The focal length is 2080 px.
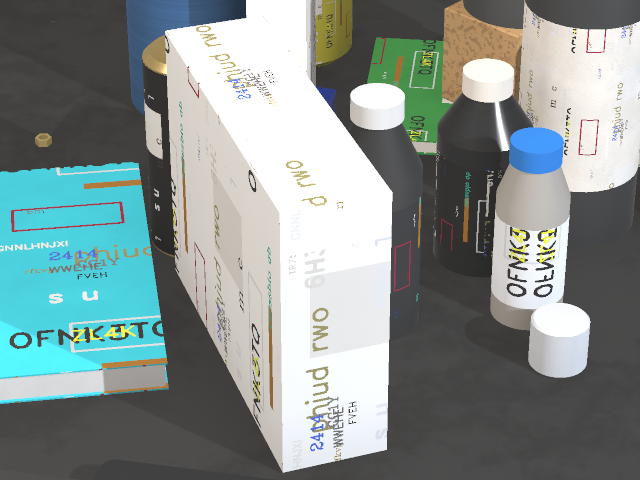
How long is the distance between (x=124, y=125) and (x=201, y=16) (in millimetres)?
99

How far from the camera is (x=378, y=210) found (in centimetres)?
103.0

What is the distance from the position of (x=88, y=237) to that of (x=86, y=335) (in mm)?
103

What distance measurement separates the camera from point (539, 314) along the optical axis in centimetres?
116.9

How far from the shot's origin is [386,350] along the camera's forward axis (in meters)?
1.078

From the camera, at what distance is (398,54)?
147.8cm

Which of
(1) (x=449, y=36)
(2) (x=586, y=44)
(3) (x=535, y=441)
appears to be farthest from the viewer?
(1) (x=449, y=36)

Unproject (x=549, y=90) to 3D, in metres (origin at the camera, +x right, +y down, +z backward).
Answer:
(0.136, -0.089, -1.234)

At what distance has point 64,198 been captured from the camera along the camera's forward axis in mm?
1298

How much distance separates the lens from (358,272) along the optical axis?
1.045 meters

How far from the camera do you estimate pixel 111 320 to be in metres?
1.186

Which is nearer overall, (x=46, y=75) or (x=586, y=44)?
(x=586, y=44)

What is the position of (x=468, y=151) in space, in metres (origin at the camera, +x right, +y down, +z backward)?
(0.087, -0.052, -1.211)

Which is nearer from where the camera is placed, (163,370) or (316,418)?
(316,418)

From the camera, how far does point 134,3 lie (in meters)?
1.385

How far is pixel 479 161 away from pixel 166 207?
0.191 metres

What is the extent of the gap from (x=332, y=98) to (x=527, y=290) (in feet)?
0.634

